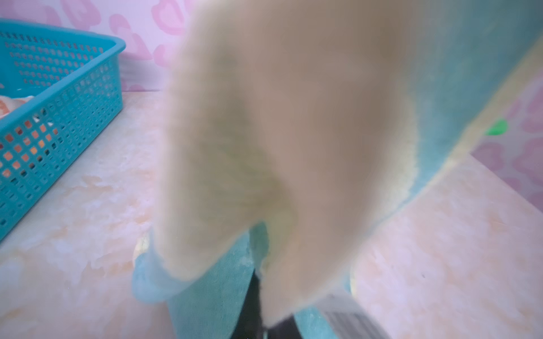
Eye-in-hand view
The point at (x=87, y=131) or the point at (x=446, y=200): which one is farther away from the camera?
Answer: My answer is the point at (x=446, y=200).
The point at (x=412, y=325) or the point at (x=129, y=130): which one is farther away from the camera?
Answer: My answer is the point at (x=129, y=130).
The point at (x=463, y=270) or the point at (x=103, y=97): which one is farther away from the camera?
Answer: My answer is the point at (x=103, y=97).
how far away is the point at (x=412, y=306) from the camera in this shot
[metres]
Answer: Somewhere near 0.220 metres.
